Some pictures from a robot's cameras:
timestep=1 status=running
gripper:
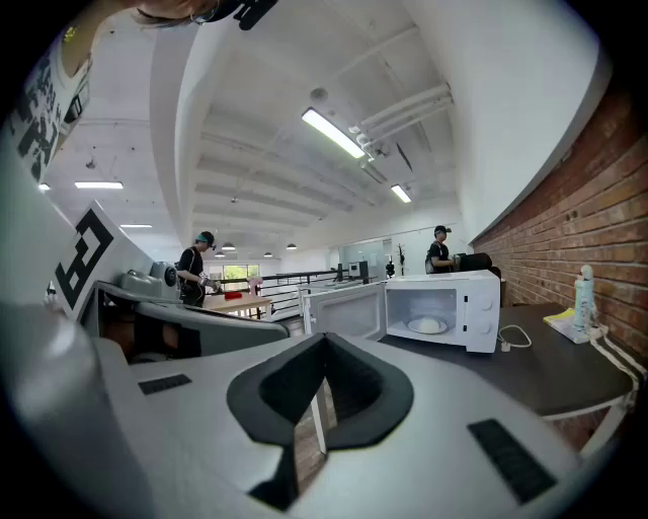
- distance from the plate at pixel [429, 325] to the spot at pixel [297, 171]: 366 cm.
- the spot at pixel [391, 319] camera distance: 64 cm.
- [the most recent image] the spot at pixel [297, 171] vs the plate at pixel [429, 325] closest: The plate at pixel [429, 325].
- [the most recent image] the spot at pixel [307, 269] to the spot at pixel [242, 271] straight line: 225 cm.
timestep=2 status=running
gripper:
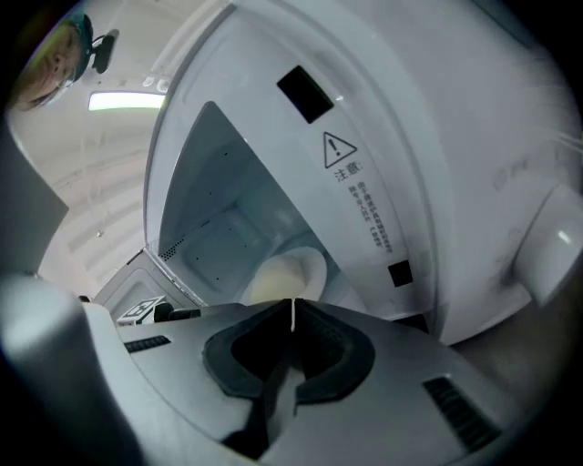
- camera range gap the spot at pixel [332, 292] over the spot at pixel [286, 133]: 9 cm.
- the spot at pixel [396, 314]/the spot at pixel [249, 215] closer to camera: The spot at pixel [396, 314].
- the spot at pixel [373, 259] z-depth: 7 cm.
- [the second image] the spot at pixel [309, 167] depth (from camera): 5 cm.
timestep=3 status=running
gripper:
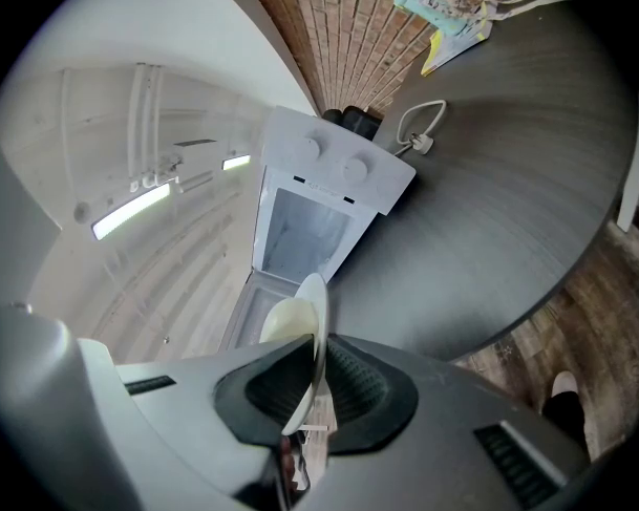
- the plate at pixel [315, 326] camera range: 12 cm.
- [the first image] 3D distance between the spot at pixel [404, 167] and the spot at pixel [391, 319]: 302 cm.
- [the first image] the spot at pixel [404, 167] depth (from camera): 252 cm.
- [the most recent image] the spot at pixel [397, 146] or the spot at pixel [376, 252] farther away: The spot at pixel [397, 146].
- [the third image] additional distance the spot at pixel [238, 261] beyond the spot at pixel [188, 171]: 308 cm.
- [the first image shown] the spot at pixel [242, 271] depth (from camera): 485 cm.
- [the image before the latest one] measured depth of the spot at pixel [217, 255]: 29 cm.
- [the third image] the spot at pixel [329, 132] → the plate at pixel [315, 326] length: 25 cm.
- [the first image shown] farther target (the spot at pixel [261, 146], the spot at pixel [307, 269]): The spot at pixel [307, 269].
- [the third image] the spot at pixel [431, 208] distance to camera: 19 cm.
